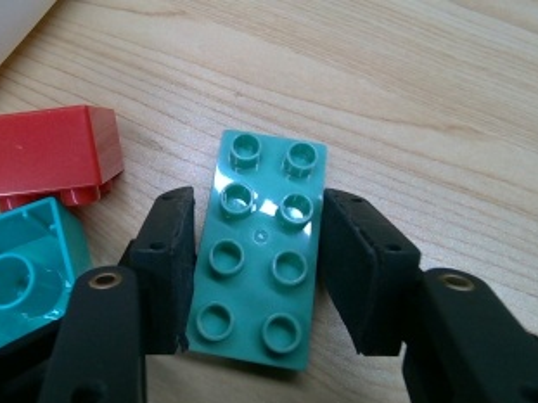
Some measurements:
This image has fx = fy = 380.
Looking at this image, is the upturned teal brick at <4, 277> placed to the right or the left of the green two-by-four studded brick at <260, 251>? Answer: left
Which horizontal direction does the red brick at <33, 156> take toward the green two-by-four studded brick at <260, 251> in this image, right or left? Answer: right
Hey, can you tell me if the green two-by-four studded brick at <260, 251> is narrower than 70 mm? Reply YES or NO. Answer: YES.
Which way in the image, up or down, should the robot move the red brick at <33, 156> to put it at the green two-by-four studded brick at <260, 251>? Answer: down
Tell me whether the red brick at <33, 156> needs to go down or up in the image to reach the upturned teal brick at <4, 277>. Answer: down
